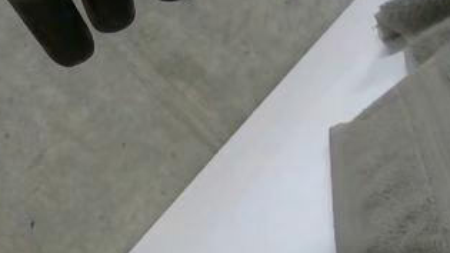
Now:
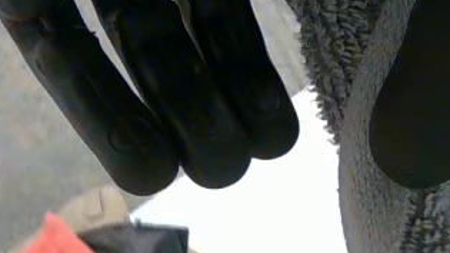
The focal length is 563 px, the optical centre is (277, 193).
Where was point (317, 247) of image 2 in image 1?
out of view
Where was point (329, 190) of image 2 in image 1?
[234, 241]
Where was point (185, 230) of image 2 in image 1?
out of view
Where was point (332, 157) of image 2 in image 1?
[238, 207]
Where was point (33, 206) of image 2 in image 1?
out of view
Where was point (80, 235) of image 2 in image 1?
out of view
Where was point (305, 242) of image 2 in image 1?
out of view
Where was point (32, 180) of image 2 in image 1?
out of view
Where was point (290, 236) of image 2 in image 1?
out of view
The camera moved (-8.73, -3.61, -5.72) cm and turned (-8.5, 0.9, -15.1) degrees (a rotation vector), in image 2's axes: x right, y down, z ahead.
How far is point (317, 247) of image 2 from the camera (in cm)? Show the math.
In image 1: out of view, so can't triangulate
Depth: about 44.3 cm
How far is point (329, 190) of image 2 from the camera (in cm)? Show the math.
In image 1: (234, 241)
Lens distortion: small
With the camera's turn undone = (234, 241) rotated by (8.5, -0.9, 15.1) degrees = (225, 144)
Parallax in x = 225 - 329 = -104 px
Pixels from centre = 225 - 277 = -52 px
Depth = (focal length * move right - pixels from centre * move ahead) / parallax = (563 * (-8.73) - (-52) * (-5.72)) / (-104) = (-4914.99 - 297.44) / (-104) = -5212.43 / (-104) = 50.1 cm
